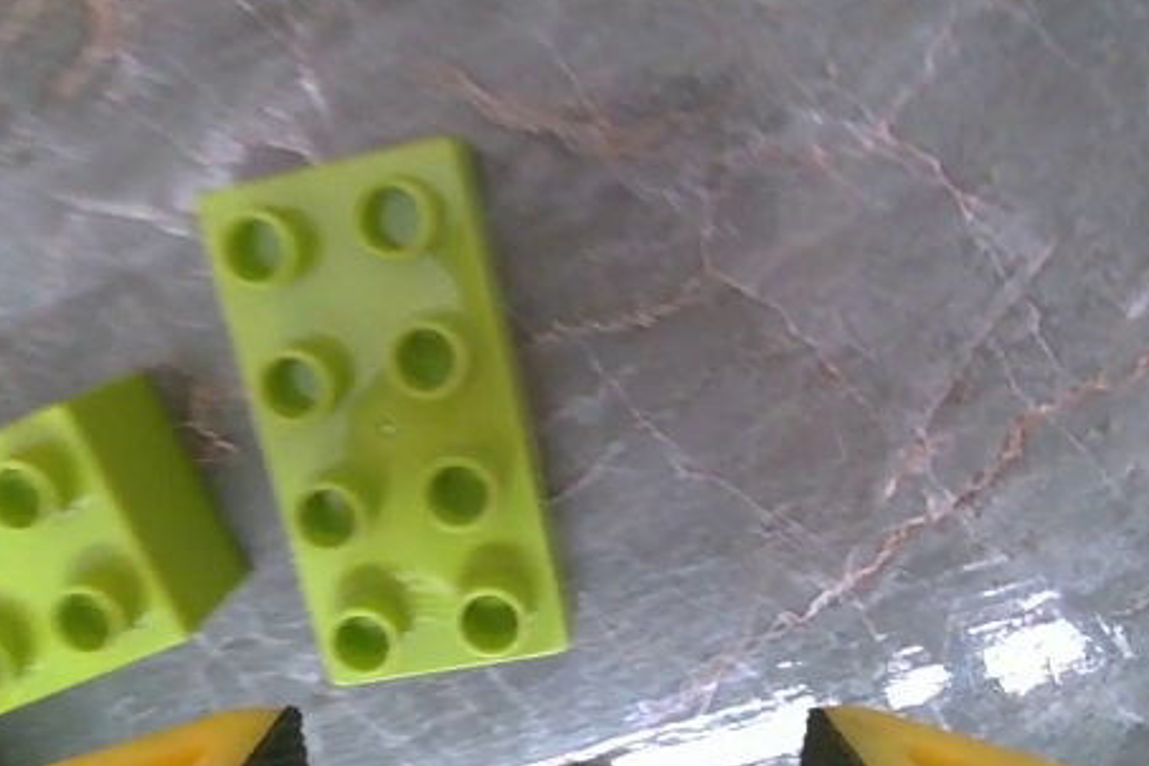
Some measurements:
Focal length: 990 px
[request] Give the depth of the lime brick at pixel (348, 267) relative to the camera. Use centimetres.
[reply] 11.3 cm
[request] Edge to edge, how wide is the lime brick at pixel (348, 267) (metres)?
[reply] 0.031 m
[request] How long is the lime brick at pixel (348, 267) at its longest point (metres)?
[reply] 0.062 m
